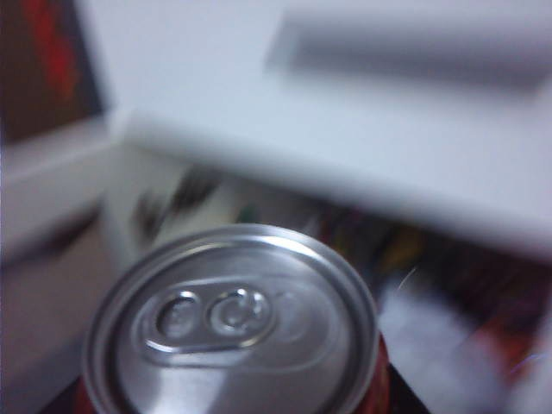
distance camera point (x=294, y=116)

27.0 centimeters.

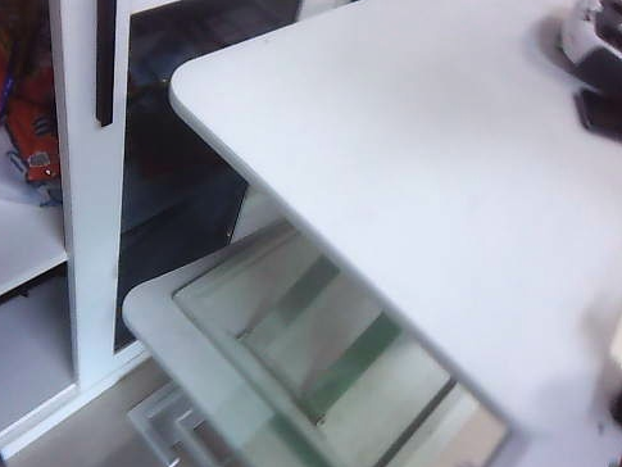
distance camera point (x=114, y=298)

88.1 centimeters.

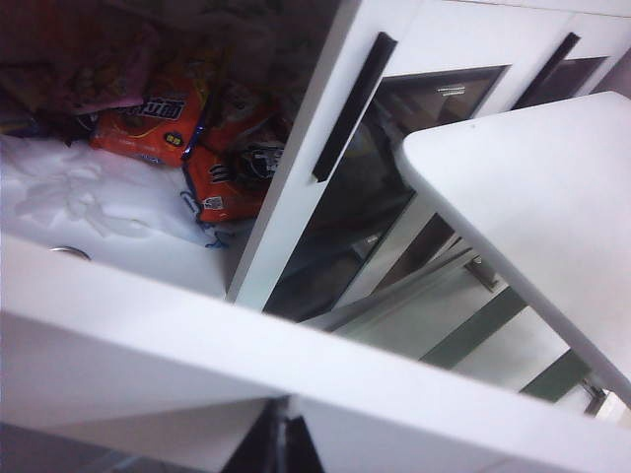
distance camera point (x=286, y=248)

54.2 centimeters.

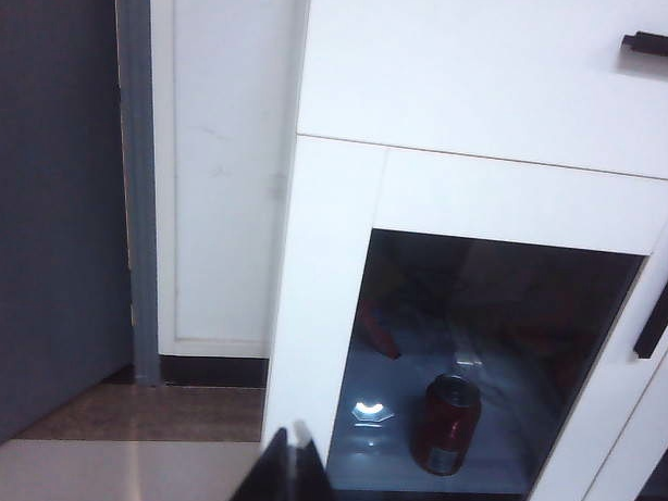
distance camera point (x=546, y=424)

58.5 centimeters.

